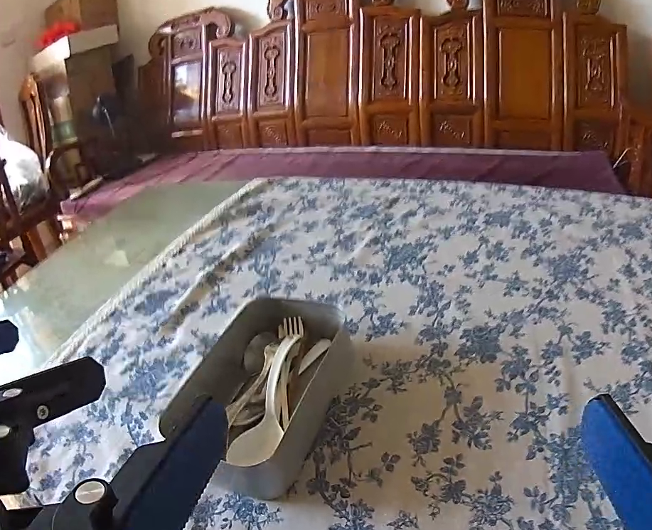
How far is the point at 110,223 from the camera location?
38.57 inches

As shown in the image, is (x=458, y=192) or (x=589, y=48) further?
(x=589, y=48)

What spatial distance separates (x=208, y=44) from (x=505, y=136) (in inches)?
51.48

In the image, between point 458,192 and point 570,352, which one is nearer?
point 570,352

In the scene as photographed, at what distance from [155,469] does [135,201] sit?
1111 millimetres

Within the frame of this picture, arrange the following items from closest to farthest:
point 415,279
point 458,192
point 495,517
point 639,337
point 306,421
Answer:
point 495,517, point 306,421, point 639,337, point 415,279, point 458,192

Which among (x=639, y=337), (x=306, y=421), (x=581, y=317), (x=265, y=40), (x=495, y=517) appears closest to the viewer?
(x=495, y=517)

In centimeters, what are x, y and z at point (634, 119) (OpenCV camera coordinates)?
(83.3, -42.2, 94.4)

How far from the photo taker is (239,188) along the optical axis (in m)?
0.99

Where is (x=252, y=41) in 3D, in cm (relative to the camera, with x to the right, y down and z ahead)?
(-33.6, -91.1, 162.9)

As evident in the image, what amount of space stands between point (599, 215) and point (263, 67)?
4.673ft

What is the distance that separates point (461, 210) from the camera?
73.1 centimetres

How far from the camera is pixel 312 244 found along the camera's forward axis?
0.70 metres

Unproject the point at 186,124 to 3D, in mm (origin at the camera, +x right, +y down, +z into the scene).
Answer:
(-662, -643, 1890)

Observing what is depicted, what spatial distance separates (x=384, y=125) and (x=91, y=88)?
57.21 inches

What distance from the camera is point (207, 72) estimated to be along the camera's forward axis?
5.782ft

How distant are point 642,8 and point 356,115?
1.11 m

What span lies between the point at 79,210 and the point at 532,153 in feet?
5.56

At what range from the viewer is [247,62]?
1667 mm

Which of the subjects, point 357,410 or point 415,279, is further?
point 415,279

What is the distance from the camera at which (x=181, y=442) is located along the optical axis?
0.10 metres

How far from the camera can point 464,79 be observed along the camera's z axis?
4.346ft

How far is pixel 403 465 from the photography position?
339 mm
